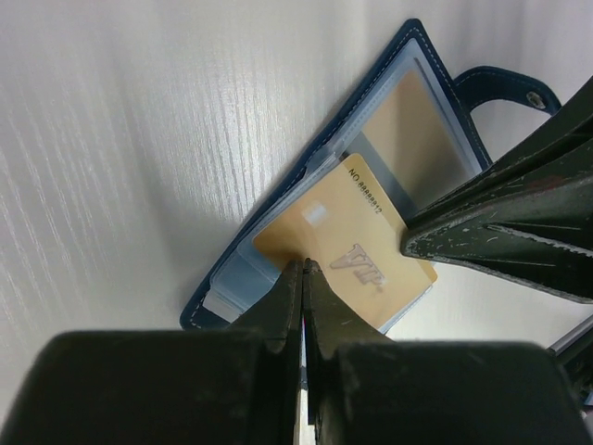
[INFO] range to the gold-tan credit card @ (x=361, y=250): 159 mm
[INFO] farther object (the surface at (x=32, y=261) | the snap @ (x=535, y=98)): the snap @ (x=535, y=98)
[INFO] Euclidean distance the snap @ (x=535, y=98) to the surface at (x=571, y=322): 293 mm
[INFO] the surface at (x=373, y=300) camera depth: 171 mm
